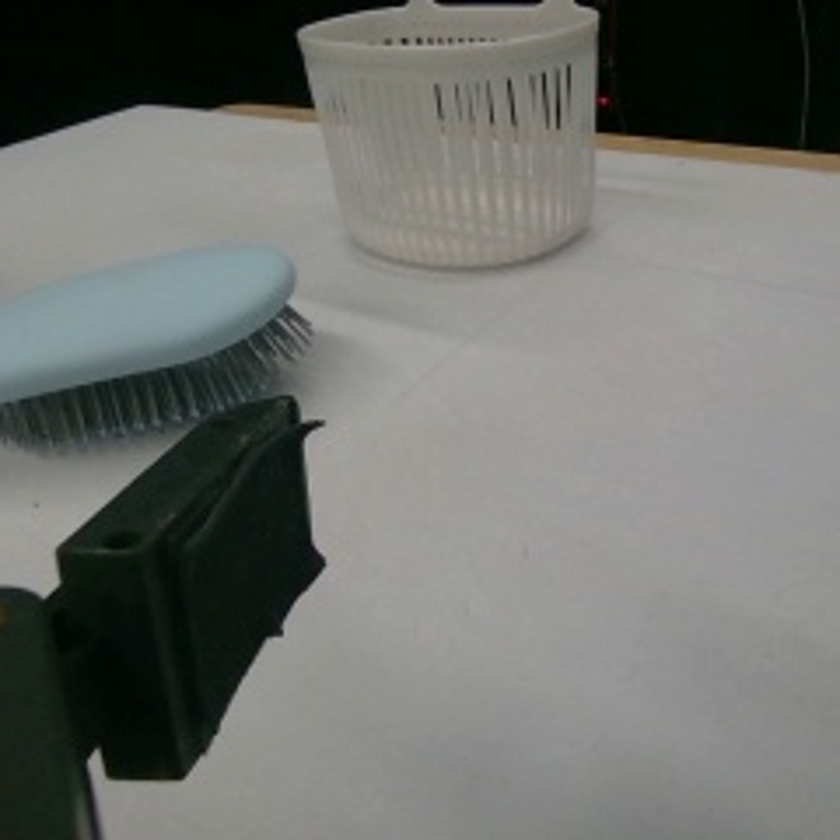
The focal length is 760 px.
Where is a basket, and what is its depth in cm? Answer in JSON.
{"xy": [453, 85], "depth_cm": 28.6}
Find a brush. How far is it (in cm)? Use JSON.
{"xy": [148, 341], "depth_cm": 22.3}
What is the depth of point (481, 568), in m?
0.193
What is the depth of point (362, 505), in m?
0.216
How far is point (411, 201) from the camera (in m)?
0.323
